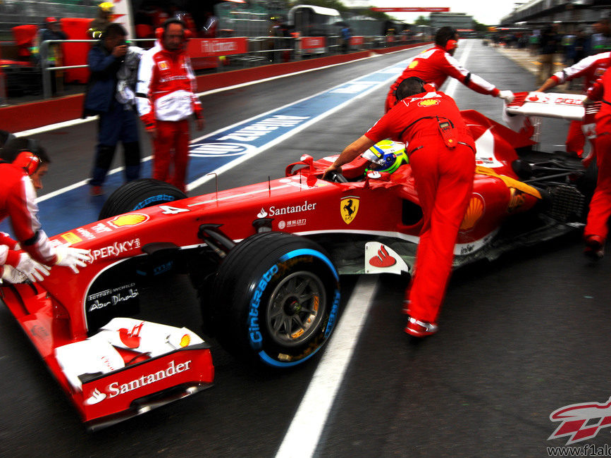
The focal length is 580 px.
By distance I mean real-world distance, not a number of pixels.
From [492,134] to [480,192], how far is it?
1.12 meters

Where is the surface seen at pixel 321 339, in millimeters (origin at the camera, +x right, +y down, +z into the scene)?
(97, 656, 3425)

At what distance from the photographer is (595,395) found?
3.12m

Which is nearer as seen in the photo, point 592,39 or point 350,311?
point 350,311

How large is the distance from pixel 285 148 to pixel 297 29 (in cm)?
3287

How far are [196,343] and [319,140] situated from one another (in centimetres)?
776

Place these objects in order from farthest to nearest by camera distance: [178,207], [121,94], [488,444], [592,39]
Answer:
[592,39], [121,94], [178,207], [488,444]

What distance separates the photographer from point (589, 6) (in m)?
18.5

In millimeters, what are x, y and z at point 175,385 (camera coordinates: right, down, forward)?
(-626, 755, 2795)

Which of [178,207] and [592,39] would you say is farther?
[592,39]

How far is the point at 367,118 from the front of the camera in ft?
42.6

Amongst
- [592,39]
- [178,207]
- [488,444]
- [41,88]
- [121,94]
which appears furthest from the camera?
[592,39]

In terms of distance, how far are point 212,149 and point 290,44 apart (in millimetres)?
18820

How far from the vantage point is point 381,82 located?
2089 cm

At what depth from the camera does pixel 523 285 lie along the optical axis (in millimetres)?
4535

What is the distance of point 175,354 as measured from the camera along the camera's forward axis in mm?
2764

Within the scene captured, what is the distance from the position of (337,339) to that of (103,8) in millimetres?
6041

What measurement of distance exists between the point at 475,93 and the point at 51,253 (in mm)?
16328

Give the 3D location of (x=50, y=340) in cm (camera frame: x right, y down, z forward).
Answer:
(-134, 59, 306)

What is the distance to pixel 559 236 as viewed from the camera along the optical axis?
5223 mm

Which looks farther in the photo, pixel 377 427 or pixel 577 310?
pixel 577 310

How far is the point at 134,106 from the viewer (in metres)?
6.69

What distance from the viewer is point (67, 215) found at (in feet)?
20.1
